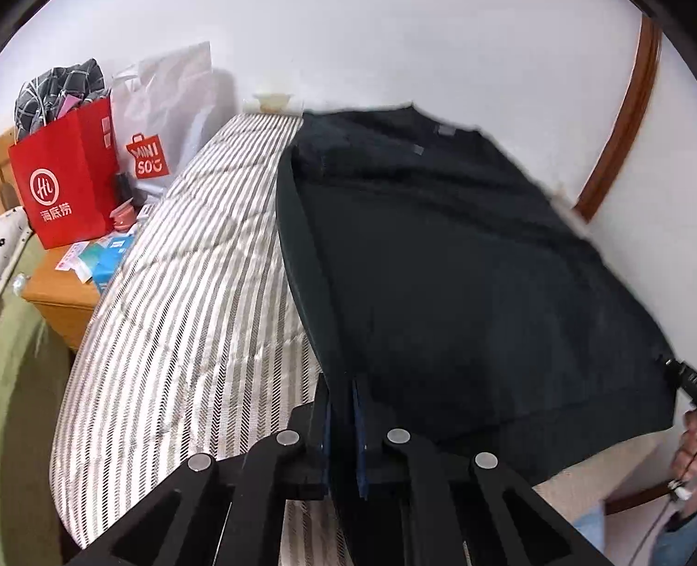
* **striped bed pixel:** [183, 289]
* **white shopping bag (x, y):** [159, 127]
